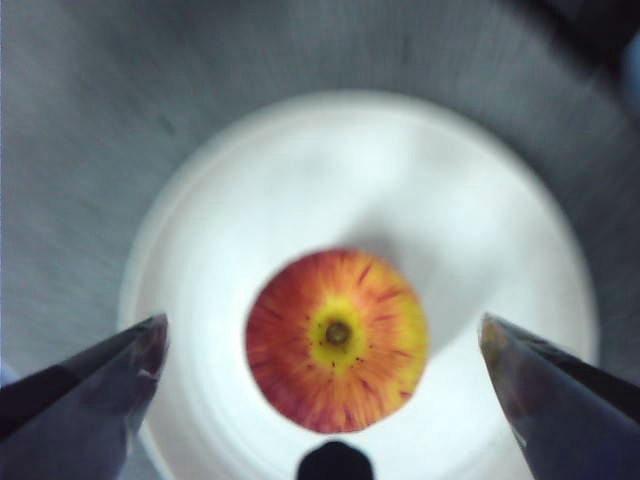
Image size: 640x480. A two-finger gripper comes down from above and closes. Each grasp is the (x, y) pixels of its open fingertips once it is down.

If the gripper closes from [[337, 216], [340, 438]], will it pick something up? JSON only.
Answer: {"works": true}

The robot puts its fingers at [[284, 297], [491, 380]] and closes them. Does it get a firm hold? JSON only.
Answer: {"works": false, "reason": "finger_hits_object"}

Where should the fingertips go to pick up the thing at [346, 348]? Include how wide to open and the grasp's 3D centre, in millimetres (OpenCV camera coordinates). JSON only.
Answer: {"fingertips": [[240, 288], [443, 366]], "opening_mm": 87, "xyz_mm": [5, 35, 180]}

